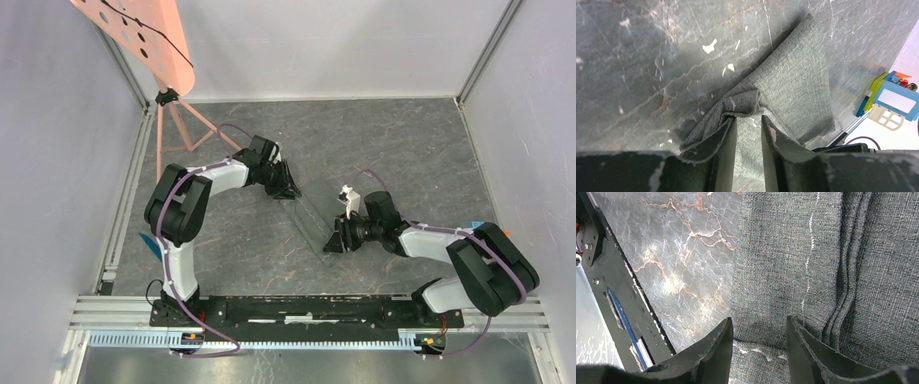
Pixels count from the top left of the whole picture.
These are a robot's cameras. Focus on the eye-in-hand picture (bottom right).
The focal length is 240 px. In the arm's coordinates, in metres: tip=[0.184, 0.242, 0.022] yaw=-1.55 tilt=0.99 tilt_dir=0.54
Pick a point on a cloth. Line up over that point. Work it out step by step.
Cloth: at (914, 246)
Going straight down, the gripper lands at: (770, 320)
Offset right in the picture ≈ 0.080 m
Offset up in the picture ≈ 0.042 m
Picture right, in the arm's axes = (cos(yaw), sin(yaw)) = (cos(-1.55), sin(-1.55)) = (0.021, -1.000)
Picture up, in the arm's axes = (-sin(yaw), cos(yaw)) = (1.000, 0.021)
Move = offset right × picture right + offset up × picture up = 0.080 × (0.021, -1.000) + 0.042 × (1.000, 0.021) = (0.044, -0.079) m
Target = tip + move = (0.184, 0.242) + (0.044, -0.079) = (0.228, 0.163) m
Distance to move = √(0.044² + (-0.079)²) = 0.090 m
Lined up before moving (within 0.02 m)? 0.090 ≥ 0.02, so no
